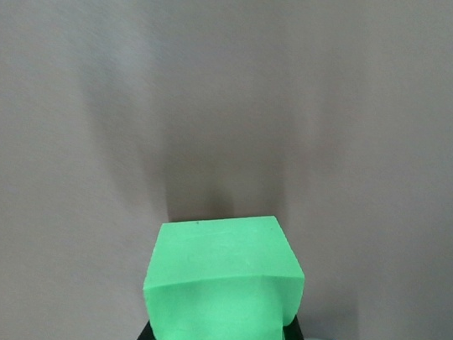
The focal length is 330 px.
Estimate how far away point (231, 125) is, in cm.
17.5
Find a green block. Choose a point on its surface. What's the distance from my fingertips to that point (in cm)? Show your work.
Where the fingertips would meet: at (224, 321), depth ≈ 16.4 cm
Green block: at (224, 283), depth ≈ 11.9 cm
Forward = object depth - fingertip depth = 11.9 - 16.4 = -4.5 cm
Right of the fingertips ≈ 0.3 cm
Down from the fingertips ≈ -3.0 cm
Straight-line distance = √(forward² + right² + down²) = √((-4.5)² + 0.3² + (-3.0)²) = 5.4 cm
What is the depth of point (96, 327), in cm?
20.2
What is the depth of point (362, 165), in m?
0.192
